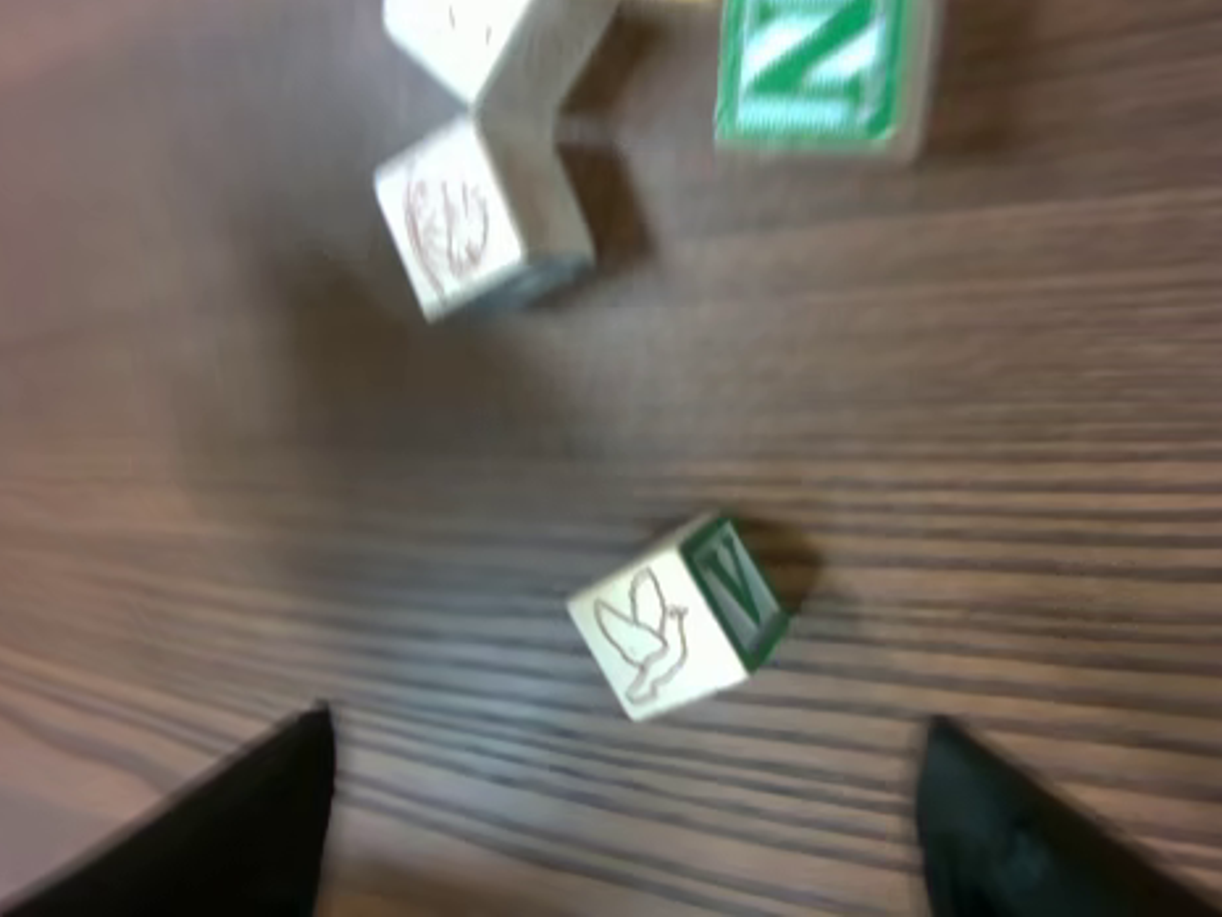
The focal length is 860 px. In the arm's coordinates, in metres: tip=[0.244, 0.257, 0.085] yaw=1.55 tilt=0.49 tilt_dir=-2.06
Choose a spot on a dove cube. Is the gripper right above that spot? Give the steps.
Dove cube: at (681, 618)
Going straight down, the gripper lands at: (822, 521)
Error right in the picture: about -0.020 m
Error up in the picture: about -0.013 m
Picture right, in the arm's axes = (cos(yaw), sin(yaw)) = (cos(1.55), sin(1.55)) = (0.021, 1.000)
Picture up, in the arm's axes = (-sin(yaw), cos(yaw)) = (-1.000, 0.021)
Move = error right * picture right + error up * picture up = -0.020 * (0.021, 1.000) + (-0.013) * (-1.000, 0.021) = (0.013, -0.020) m
New position = tip + move = (0.244, 0.257) + (0.013, -0.020) = (0.257, 0.237) m
Distance to move = sqrt(0.013^2 + (-0.020)^2) = 0.024 m
Lined up (within 0.02 m)? 0.024 >= 0.02, so no
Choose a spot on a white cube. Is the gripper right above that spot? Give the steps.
White cube: at (503, 32)
Going straight down, the gripper lands at: (822, 521)
Error right in the picture: about -0.057 m
Error up in the picture: about 0.095 m
Picture right, in the arm's axes = (cos(yaw), sin(yaw)) = (cos(1.55), sin(1.55)) = (0.021, 1.000)
Picture up, in the arm's axes = (-sin(yaw), cos(yaw)) = (-1.000, 0.021)
Move = error right * picture right + error up * picture up = -0.057 * (0.021, 1.000) + 0.095 * (-1.000, 0.021) = (-0.096, -0.055) m
New position = tip + move = (0.244, 0.257) + (-0.096, -0.055) = (0.148, 0.202) m
Distance to move = sqrt((-0.096)^2 + (-0.055)^2) = 0.111 m
Lined up (within 0.02 m)? 0.111 >= 0.02, so no
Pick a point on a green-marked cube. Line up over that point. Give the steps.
Green-marked cube: at (829, 32)
Going straight down, the gripper lands at: (822, 521)
Error right in the picture: about 0.003 m
Error up in the picture: about 0.089 m
Picture right, in the arm's axes = (cos(yaw), sin(yaw)) = (cos(1.55), sin(1.55)) = (0.021, 1.000)
Picture up, in the arm's axes = (-sin(yaw), cos(yaw)) = (-1.000, 0.021)
Move = error right * picture right + error up * picture up = 0.003 * (0.021, 1.000) + 0.089 * (-1.000, 0.021) = (-0.089, 0.005) m
New position = tip + move = (0.244, 0.257) + (-0.089, 0.005) = (0.155, 0.262) m
Distance to move = sqrt((-0.089)^2 + 0.005^2) = 0.089 m
Lined up before moving (within 0.02 m)? 0.089 >= 0.02, so no
